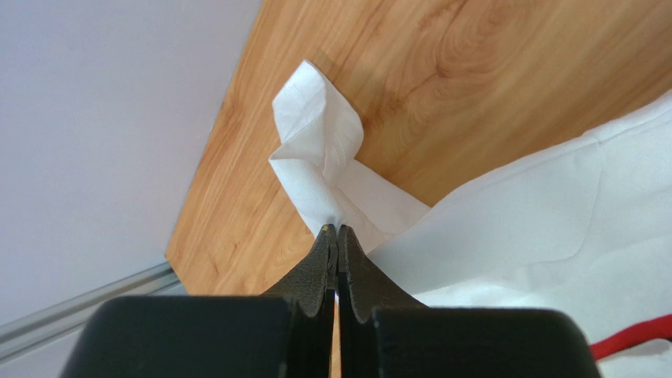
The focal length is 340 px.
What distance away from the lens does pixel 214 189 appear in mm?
368

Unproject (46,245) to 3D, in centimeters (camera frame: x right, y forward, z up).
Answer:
(-27.7, 31.8, -5.0)

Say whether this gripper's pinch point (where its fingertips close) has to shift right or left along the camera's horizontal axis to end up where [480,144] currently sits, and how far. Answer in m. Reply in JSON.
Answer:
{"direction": "right", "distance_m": 0.081}

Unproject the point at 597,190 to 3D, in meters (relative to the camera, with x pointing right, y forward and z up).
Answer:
(0.122, 0.160, 0.001)

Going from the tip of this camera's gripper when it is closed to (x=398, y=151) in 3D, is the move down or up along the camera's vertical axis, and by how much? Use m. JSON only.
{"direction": "up", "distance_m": 0.046}

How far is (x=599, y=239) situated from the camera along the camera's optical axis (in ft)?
0.542

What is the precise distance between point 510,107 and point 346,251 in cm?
13.2

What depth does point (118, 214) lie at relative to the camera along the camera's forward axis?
1.155 ft

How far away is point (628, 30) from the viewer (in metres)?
0.148

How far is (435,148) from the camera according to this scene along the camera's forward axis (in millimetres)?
211

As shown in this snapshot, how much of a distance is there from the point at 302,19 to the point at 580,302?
0.252 metres

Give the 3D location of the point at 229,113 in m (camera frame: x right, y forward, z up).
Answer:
(-0.106, 0.324, 0.075)

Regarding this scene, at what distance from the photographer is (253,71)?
0.291m

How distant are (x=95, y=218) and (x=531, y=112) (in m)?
0.382

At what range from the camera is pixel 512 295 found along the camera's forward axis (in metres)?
0.194

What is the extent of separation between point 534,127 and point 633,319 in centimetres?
10.6

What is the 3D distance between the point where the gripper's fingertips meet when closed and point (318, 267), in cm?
5.5

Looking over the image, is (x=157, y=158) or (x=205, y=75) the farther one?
(x=157, y=158)

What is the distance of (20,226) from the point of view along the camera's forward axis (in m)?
0.279

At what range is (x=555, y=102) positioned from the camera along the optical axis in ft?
0.554

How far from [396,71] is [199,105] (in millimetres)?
190

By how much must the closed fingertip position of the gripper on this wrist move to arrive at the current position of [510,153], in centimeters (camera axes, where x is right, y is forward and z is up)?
(9.4, 3.7, 4.1)

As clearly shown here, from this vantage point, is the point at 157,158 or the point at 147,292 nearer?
the point at 157,158

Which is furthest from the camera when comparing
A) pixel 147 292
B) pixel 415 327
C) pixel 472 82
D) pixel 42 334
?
pixel 147 292

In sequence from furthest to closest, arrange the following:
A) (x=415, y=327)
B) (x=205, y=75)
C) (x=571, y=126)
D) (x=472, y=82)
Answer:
1. (x=205, y=75)
2. (x=472, y=82)
3. (x=571, y=126)
4. (x=415, y=327)

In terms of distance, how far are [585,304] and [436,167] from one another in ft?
0.355

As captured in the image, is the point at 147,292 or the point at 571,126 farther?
the point at 147,292
